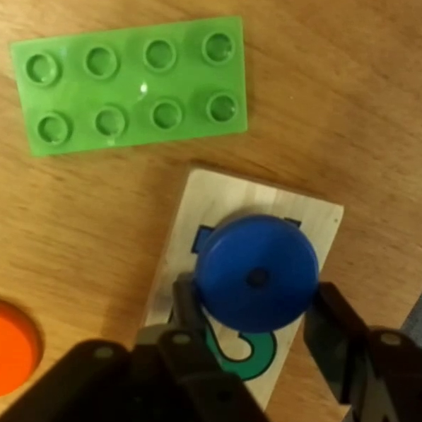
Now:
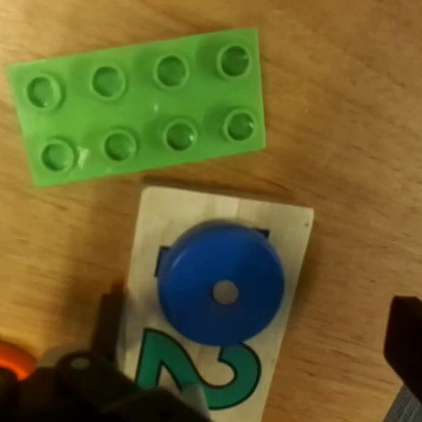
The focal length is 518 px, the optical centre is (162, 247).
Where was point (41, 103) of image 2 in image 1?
[39, 79]
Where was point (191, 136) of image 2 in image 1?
[176, 115]
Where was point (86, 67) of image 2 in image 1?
[81, 47]
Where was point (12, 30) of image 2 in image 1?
[18, 10]
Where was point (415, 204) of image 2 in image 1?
[394, 192]
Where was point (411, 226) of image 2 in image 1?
[390, 213]
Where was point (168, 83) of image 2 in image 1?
[156, 65]
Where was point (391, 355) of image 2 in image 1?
moved
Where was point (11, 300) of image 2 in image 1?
[9, 262]
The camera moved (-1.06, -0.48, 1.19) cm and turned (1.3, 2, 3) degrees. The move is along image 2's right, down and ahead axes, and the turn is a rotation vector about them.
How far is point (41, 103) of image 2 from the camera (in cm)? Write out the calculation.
Match in image 1: (39, 79)
Lens distortion: small
With the camera's turn undone = (39, 79) rotated by (-1.3, -2, -3) degrees = (12, 98)
Shift in x = 12 - 41 = -29 px
Pixels from centre = 12 - 162 = -150 px
Depth = (focal length * move right - pixels from centre * move ahead) / shift = (518 * (-1.06) - (-150) * 1.19) / (-29) = (-549.08 - (-178.5)) / (-29) = -370.58 / (-29) = 12.8 cm
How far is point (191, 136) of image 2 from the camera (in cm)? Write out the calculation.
Match in image 1: (176, 115)
Lens distortion: small
With the camera's turn undone = (176, 115) rotated by (-1.3, -2, -3) degrees = (151, 127)
Shift in x = 151 - 191 = -40 px
Pixels from centre = 151 - 162 = -11 px
Depth = (focal length * move right - pixels from centre * move ahead) / shift = (518 * (-1.06) - (-11) * 1.19) / (-40) = (-549.08 - (-13.09)) / (-40) = -535.99 / (-40) = 13.4 cm
